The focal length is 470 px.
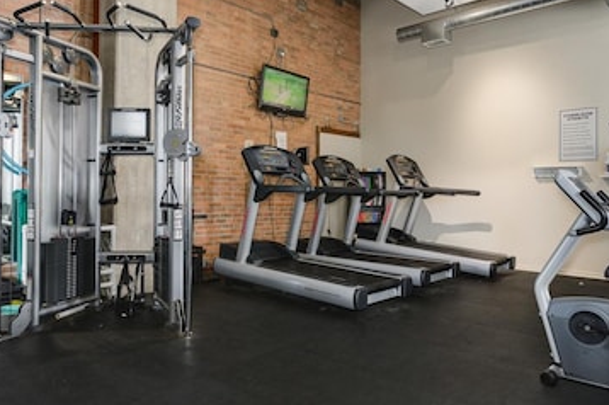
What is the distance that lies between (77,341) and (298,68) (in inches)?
208

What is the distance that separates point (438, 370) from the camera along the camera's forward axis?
2943mm

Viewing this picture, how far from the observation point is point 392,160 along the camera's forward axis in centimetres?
652

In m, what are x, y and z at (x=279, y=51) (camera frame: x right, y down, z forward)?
(-0.38, -2.30, 6.99)

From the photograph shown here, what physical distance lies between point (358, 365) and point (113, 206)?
2.97 m

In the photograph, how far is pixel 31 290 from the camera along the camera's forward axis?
11.1ft

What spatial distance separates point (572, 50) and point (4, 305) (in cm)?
698

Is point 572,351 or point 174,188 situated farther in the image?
point 174,188

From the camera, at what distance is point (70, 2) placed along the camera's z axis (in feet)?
15.7

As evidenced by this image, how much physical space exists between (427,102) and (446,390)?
5.59 m

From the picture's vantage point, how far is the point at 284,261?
5493 millimetres

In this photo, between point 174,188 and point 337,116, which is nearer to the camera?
point 174,188

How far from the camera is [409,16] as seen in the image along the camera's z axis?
7691mm

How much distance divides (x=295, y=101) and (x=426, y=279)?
3434 millimetres

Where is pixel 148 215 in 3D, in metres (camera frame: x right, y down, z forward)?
(-1.65, 0.13, 4.88)

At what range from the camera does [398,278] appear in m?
4.60

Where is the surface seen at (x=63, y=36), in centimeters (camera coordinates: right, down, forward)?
(-254, -176, 477)

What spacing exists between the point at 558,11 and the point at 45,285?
22.4 feet

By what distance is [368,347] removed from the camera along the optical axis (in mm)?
3322

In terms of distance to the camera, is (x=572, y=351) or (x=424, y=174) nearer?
(x=572, y=351)

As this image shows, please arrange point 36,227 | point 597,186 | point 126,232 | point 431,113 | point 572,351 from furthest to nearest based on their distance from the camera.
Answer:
point 431,113
point 597,186
point 126,232
point 36,227
point 572,351

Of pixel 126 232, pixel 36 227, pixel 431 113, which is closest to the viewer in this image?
pixel 36 227

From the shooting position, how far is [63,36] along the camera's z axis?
4.77m
